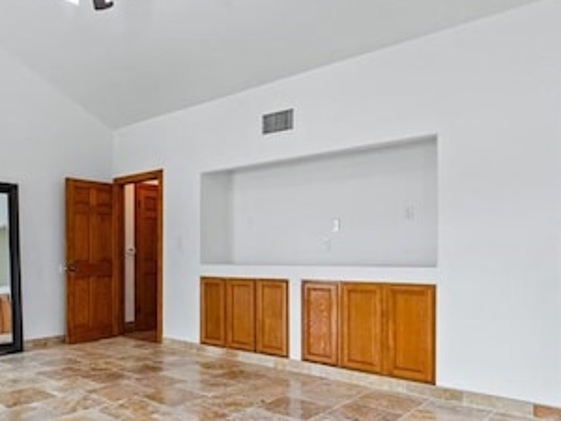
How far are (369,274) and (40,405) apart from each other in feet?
9.51

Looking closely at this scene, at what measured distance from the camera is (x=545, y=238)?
386 cm

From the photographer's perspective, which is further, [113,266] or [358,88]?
[113,266]

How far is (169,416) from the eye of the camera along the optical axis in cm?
335

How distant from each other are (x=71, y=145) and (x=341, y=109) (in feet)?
11.1

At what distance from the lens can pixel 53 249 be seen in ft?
19.2

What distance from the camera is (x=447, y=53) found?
4338 mm

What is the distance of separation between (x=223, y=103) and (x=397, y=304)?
278cm

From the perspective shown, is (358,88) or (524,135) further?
(358,88)

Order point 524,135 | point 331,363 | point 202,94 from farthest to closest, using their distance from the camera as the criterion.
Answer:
point 202,94
point 331,363
point 524,135

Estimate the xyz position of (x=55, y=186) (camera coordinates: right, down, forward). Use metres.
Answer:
(-2.76, -0.30, 5.93)

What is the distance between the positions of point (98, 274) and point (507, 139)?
464 centimetres

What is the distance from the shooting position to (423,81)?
14.6 ft

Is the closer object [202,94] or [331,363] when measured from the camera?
[331,363]

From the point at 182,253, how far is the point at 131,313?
5.97ft

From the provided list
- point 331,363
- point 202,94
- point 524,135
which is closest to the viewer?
point 524,135

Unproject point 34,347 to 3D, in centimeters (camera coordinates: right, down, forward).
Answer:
(-286, 159, 547)

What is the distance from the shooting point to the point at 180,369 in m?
4.77

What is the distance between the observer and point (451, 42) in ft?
14.2

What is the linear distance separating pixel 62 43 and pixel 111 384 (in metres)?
3.51

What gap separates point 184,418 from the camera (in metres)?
3.32

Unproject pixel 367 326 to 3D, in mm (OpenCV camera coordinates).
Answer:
(706, 1014, 4602)

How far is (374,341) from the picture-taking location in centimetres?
454
